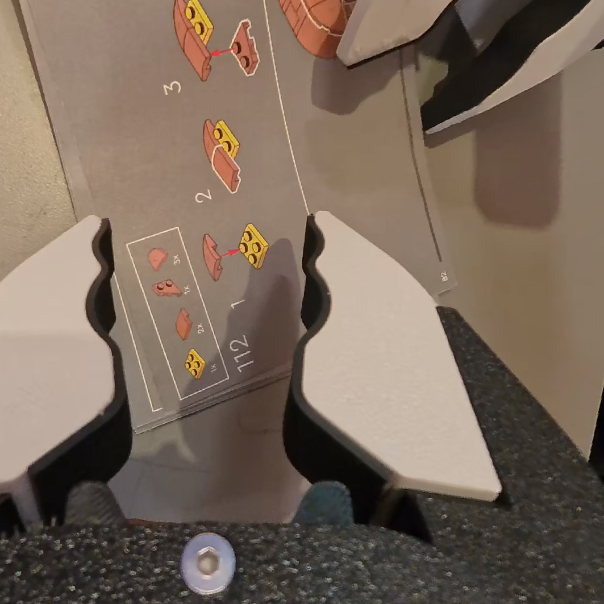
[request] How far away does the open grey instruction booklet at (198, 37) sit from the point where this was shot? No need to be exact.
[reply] Approx. 137 mm.
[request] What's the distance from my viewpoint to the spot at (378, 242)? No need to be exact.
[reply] Approx. 186 mm.
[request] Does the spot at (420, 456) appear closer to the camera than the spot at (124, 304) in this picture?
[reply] Yes.
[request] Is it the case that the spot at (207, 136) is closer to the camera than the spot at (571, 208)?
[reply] Yes.
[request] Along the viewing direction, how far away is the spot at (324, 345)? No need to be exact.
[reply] Approx. 86 mm.
